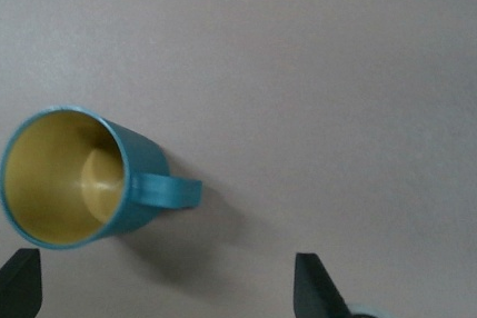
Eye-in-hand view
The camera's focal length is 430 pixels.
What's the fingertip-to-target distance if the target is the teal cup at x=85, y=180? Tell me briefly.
The Euclidean distance from the gripper fingertips to the teal cup at x=85, y=180 is 0.18 m.

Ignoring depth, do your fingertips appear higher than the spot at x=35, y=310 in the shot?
Yes.

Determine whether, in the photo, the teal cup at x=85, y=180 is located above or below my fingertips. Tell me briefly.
In the photo, the teal cup at x=85, y=180 is above the fingertips.

